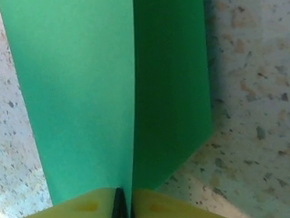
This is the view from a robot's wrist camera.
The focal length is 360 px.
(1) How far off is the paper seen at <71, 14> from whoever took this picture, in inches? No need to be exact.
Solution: 4 inches.
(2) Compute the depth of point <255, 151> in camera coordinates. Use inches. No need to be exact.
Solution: 3 inches.
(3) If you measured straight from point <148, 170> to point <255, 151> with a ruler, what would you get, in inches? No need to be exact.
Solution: 1 inch.
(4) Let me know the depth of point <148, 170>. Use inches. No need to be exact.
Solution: 4 inches.
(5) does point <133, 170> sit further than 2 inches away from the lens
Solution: Yes.
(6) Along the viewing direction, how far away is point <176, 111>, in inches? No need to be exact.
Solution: 3 inches.
